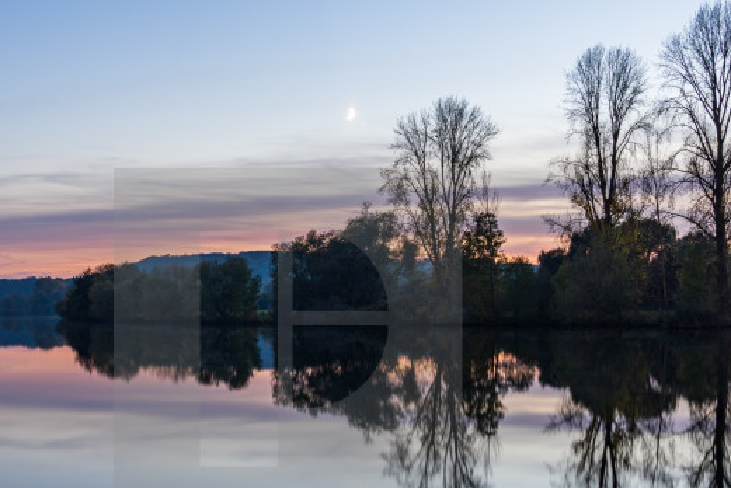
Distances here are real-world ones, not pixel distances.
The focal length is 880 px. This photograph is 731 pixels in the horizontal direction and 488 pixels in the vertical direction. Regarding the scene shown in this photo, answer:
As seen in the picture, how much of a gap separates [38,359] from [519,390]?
850 inches

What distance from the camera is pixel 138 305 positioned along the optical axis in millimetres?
73044

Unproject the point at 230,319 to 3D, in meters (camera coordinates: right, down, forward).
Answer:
(-9.73, 5.44, 62.53)

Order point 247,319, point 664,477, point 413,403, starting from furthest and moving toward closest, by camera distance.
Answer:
point 247,319 → point 413,403 → point 664,477

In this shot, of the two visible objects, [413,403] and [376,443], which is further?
[413,403]

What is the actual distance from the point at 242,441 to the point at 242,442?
0.12 m

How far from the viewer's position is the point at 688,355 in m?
24.2

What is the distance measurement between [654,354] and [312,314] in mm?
30050

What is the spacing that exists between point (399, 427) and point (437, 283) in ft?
99.6

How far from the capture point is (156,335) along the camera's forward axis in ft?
161

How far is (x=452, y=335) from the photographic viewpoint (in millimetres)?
37479

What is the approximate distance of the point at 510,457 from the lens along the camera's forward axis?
1026 cm

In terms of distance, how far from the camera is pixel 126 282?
247 feet

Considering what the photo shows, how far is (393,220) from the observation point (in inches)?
1829

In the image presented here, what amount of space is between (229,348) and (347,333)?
9543mm

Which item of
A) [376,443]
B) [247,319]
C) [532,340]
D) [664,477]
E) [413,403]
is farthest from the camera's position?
[247,319]

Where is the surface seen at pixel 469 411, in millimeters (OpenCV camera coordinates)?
(1649, 2721, 14235)

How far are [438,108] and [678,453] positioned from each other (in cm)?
3334

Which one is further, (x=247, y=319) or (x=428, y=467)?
(x=247, y=319)

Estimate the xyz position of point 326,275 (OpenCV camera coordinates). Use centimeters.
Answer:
(-245, 198, 5324)

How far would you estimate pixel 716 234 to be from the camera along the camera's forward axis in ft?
111

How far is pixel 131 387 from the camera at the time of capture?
19640 millimetres

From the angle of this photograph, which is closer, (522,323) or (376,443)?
(376,443)
